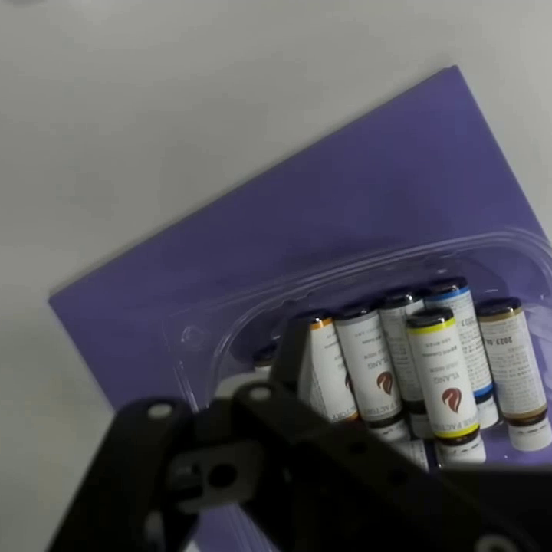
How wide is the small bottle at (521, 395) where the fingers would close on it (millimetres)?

Around 23 mm

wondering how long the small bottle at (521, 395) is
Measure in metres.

Around 0.083 m

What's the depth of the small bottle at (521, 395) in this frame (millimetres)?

Around 291 mm

